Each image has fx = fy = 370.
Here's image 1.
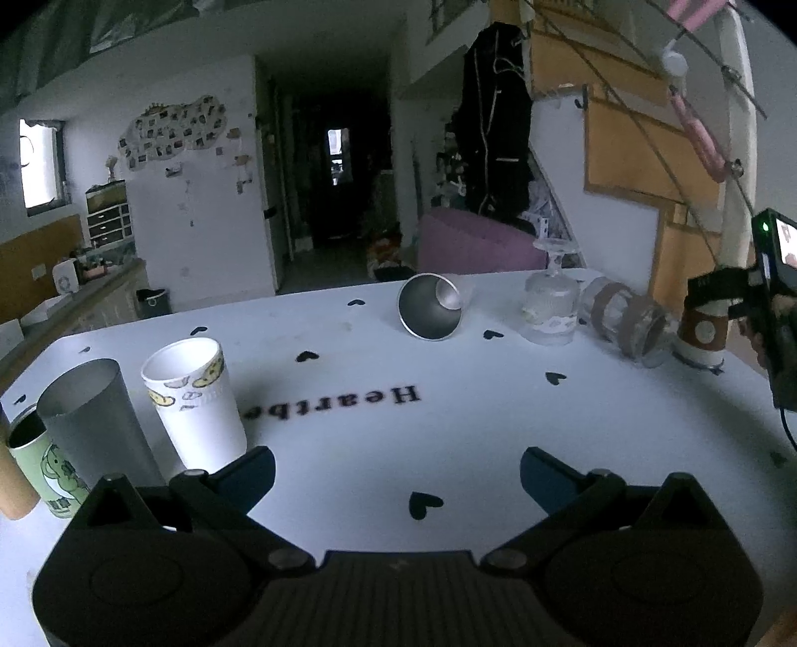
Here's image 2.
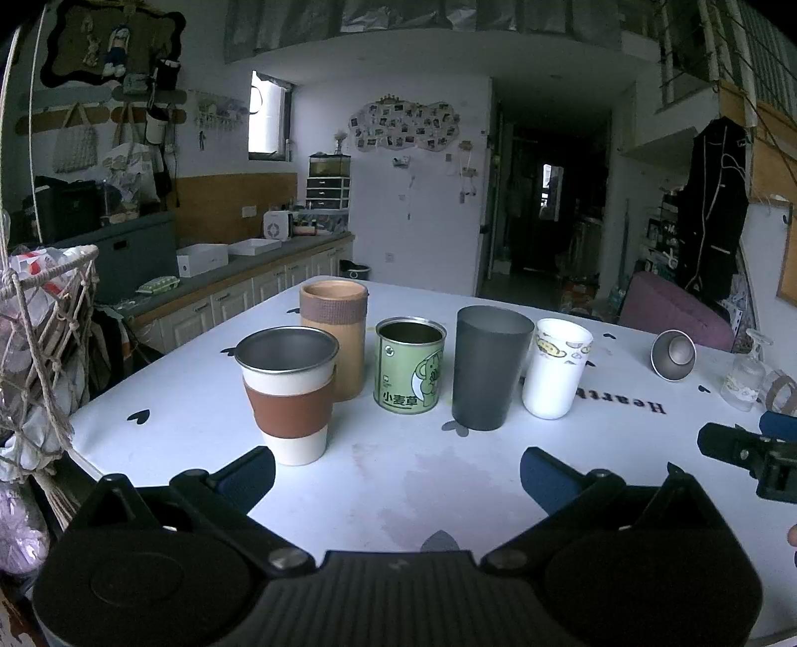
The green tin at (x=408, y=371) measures 0.069 m across.
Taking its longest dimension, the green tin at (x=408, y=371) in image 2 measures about 0.110 m.
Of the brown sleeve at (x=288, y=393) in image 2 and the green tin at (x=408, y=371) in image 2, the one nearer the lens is the brown sleeve.
